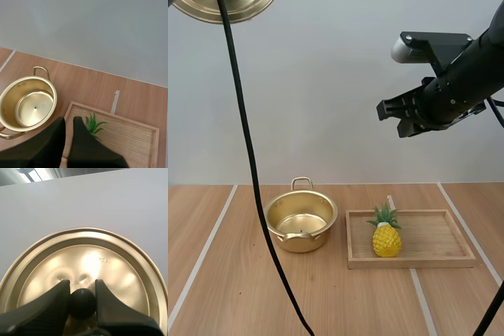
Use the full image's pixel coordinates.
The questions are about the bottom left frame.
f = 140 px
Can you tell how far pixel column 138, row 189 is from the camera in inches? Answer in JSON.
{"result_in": 15.0}
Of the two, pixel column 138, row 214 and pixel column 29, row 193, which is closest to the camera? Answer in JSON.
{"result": "pixel column 138, row 214"}
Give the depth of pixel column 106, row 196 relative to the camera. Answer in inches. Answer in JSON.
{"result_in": 15.5}
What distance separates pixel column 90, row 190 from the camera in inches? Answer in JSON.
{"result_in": 16.1}
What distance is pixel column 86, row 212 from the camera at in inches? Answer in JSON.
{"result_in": 15.3}
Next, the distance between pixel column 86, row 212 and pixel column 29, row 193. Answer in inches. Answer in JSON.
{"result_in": 8.0}
